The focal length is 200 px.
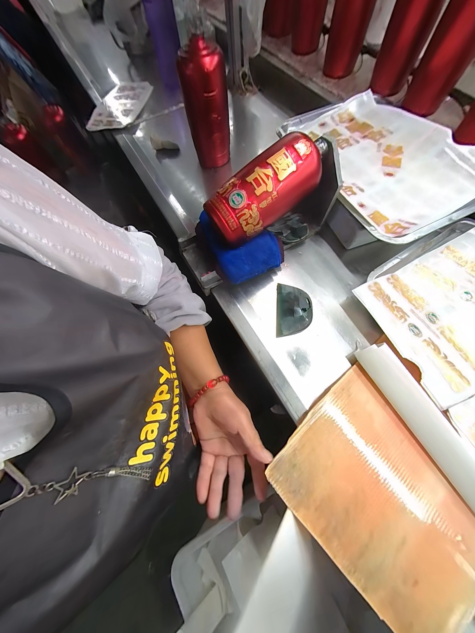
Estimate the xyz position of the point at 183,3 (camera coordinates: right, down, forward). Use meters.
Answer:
(-0.153, -0.894, 0.572)

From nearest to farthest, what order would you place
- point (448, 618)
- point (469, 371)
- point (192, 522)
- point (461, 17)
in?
point (448, 618) → point (469, 371) → point (461, 17) → point (192, 522)

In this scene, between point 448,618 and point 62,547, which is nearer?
point 62,547

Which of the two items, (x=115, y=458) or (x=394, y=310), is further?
(x=394, y=310)

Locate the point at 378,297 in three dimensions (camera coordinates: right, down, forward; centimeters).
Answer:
(21.4, -2.9, 30.4)

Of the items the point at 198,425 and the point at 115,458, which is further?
the point at 198,425

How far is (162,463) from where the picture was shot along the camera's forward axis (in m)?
0.211

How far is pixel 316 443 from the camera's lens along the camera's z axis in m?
0.249

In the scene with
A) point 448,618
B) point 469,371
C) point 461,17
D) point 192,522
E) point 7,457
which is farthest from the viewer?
point 192,522

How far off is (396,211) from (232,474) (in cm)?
47.0

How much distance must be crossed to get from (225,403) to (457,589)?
0.940 ft

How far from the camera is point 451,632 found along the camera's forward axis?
190 millimetres

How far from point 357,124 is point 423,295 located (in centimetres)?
37.7

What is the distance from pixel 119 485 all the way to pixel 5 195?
236mm

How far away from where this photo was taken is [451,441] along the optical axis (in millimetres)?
226

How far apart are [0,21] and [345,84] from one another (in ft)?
5.271

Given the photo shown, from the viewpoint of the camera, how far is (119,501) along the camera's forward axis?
0.174 metres

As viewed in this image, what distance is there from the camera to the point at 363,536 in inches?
8.57

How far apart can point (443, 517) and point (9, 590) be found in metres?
0.379

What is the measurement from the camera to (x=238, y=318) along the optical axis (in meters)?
0.327

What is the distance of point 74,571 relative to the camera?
5.81 inches

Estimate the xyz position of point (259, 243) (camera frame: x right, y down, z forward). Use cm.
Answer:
(3.4, -11.4, 31.1)

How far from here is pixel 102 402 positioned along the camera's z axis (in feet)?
0.485
